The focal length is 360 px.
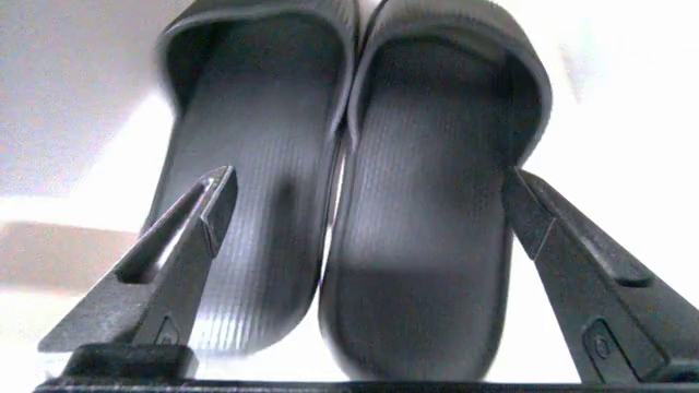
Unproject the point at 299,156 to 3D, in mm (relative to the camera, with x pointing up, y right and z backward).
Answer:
(20, -24, -184)

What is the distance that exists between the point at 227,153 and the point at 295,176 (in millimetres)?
37

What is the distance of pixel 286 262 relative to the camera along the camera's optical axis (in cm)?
16.8

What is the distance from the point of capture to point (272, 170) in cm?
17.9

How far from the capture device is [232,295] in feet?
0.511

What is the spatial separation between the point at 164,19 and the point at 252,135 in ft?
0.527

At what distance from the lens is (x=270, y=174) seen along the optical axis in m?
0.179

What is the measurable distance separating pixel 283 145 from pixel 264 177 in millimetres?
20

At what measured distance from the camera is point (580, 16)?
9.82 inches

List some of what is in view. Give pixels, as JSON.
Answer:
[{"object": "black slippers", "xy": [350, 197]}]

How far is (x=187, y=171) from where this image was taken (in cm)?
17.9

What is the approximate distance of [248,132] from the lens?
0.186 m

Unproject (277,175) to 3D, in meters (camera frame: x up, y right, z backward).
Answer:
(0.010, -0.035, -0.179)

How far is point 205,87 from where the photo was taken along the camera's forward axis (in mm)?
194

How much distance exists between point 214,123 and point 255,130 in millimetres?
22
